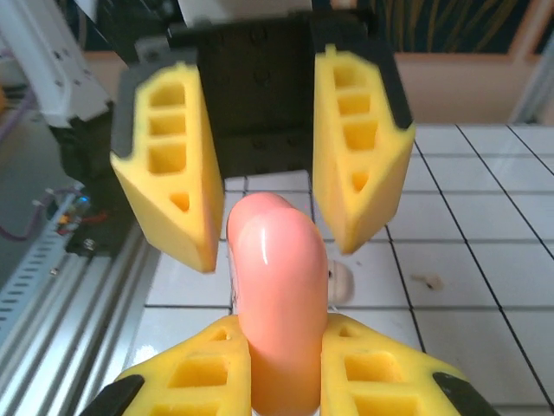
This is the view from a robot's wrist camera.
- Range to the spot at (33, 375)?
- ~0.329 meters
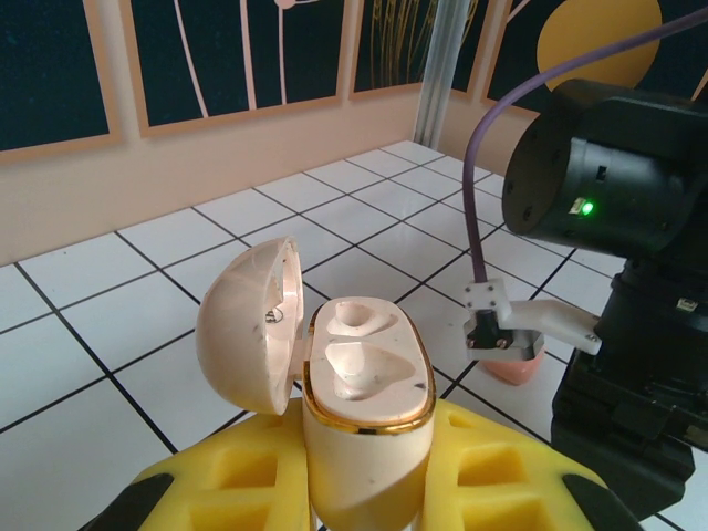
- Range to the spot at (570, 272)?
- ~0.546 meters
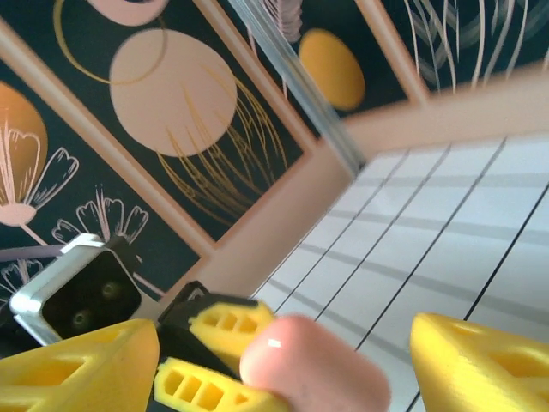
- Range to the spot at (85, 330)?
- ~0.153 meters
